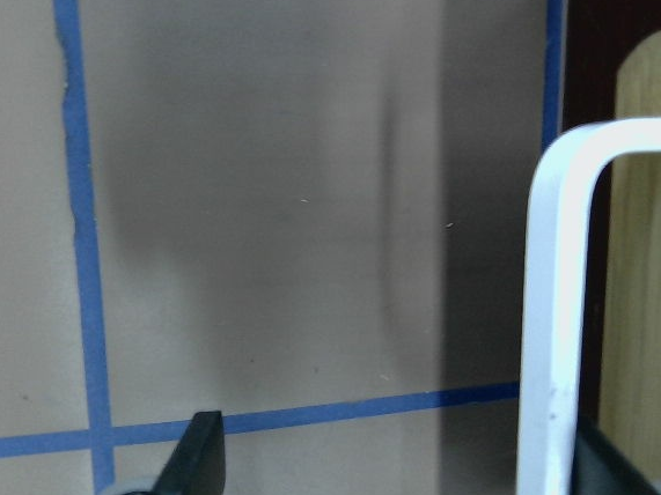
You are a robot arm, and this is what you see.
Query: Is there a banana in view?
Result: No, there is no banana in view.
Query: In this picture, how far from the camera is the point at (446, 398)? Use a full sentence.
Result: The point at (446, 398) is at a depth of 299 mm.
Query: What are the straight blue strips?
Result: They look like lines of blue tape on the grey surface.
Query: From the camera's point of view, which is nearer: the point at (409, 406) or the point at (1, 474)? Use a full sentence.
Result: The nearer to the camera, of the point at (409, 406) and the point at (1, 474), is the point at (1, 474).
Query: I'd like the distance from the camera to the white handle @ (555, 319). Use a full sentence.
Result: The photo places the white handle @ (555, 319) at a depth of 134 mm.
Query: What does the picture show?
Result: A grey surface marked with blue lines, with a curved white bar on the right, a tan piece behind it, and dark gripper parts at the bottom edge.
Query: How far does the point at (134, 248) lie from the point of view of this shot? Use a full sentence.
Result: Along the camera's viewing axis, the point at (134, 248) is 248 mm out.
